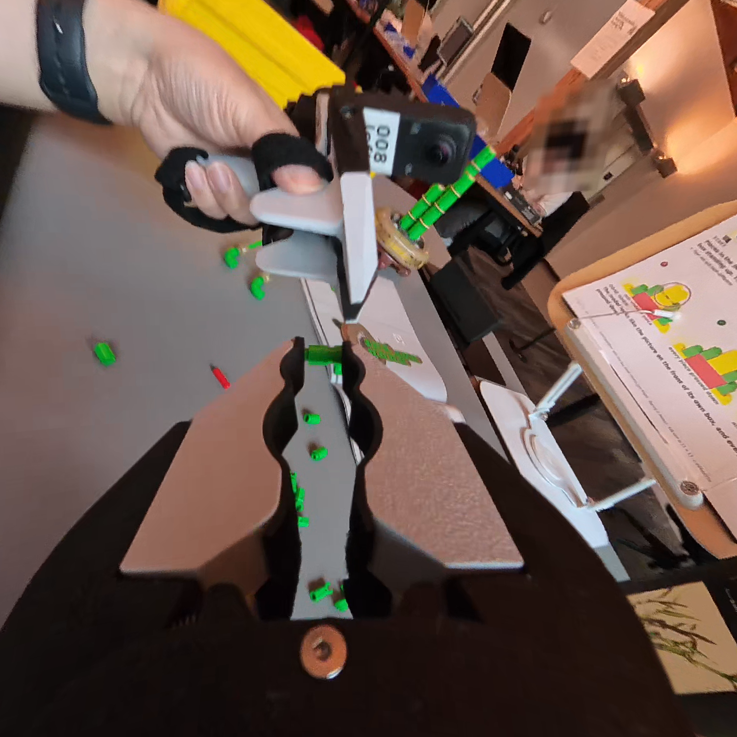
(1) Depth to point [338, 276], please. [inches] Number only.
Solution: 7.9
(2) Along the viewing direction, how far away is point [395, 213] in inches? Number only.
Solution: 22.3
(3) Nearer to camera: point [251, 133], or point [293, 16]?
Solution: point [251, 133]
